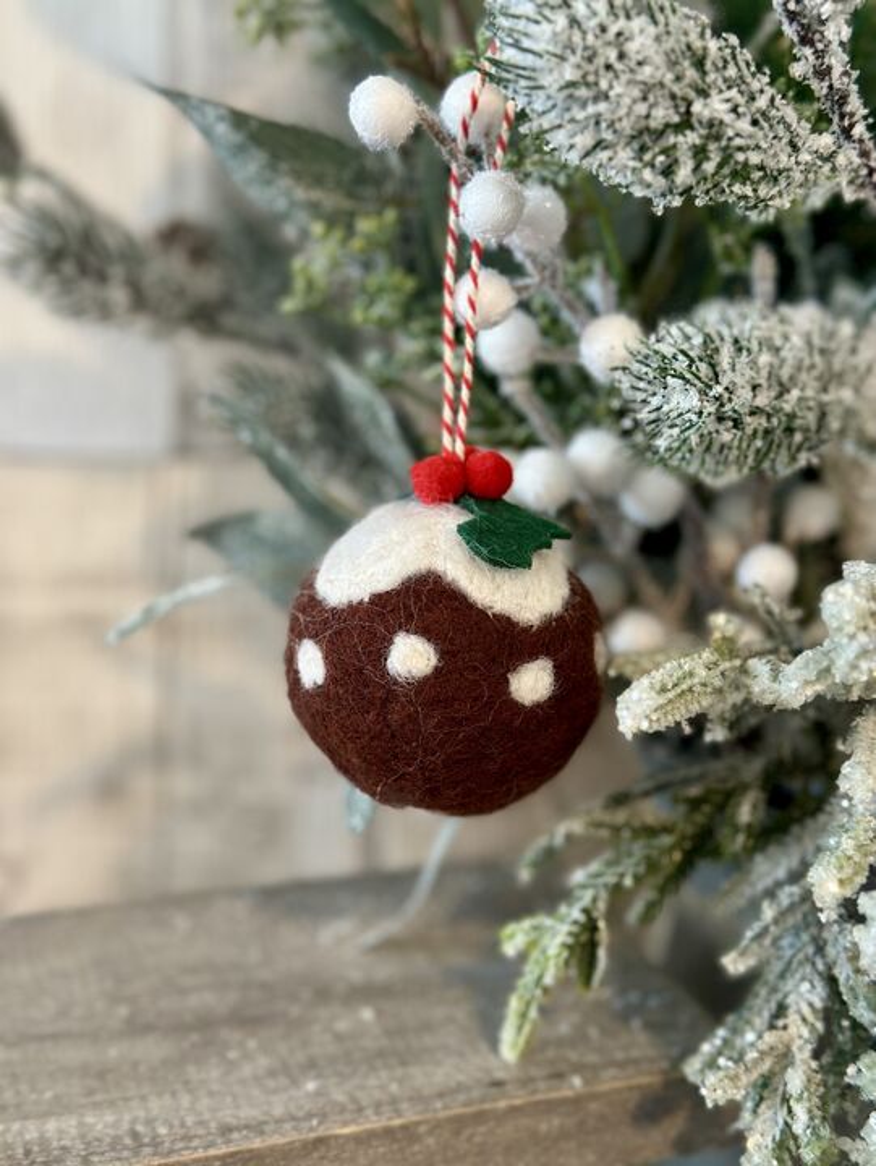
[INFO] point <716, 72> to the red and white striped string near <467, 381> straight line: 91 mm
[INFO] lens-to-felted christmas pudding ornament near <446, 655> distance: 377 mm
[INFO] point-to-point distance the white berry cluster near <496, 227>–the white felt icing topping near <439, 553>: 71 mm
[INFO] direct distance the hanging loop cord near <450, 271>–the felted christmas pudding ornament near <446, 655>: 89 mm
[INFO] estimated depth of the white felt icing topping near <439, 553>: 383 mm
